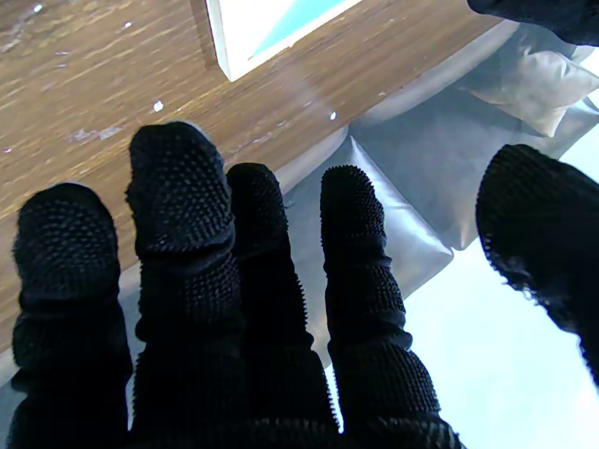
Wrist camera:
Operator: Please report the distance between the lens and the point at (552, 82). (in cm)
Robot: 67.0
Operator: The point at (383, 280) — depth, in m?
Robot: 0.126
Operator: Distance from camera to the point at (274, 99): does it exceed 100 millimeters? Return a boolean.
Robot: true
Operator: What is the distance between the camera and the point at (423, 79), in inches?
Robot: 22.8
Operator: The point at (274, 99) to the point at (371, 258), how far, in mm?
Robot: 195
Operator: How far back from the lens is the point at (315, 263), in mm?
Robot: 506
